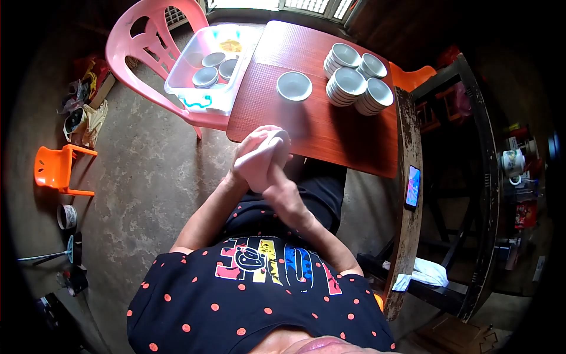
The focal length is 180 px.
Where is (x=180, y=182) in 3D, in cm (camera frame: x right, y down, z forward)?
(-61.5, 3.9, 96.9)

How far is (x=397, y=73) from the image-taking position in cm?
97.5

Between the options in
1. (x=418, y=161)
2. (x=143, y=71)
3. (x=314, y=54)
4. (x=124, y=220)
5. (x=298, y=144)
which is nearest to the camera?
(x=298, y=144)

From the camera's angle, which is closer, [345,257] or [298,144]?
[345,257]

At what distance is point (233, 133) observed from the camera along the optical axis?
48.6 centimetres

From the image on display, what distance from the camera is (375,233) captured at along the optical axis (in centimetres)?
106.1

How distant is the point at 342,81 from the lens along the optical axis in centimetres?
43.9

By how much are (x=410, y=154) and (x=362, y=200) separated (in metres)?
0.557

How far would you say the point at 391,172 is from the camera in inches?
21.50

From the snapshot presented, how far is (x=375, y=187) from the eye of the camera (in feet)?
3.758

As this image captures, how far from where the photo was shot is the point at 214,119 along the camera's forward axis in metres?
0.619

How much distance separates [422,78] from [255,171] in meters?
1.353

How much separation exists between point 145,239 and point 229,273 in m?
1.070

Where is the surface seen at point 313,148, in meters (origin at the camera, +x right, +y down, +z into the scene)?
(0.087, -0.078, 0.515)

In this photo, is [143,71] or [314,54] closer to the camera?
[314,54]

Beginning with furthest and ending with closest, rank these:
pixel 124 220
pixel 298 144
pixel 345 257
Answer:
pixel 124 220
pixel 298 144
pixel 345 257

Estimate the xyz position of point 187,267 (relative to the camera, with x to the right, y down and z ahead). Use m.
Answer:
(-0.135, 0.130, 0.208)

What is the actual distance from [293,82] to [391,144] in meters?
0.400

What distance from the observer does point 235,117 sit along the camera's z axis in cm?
49.3

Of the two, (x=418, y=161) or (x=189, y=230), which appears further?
(x=418, y=161)

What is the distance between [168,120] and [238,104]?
0.813 metres

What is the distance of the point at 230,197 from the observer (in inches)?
13.33

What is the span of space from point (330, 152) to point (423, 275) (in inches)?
26.37
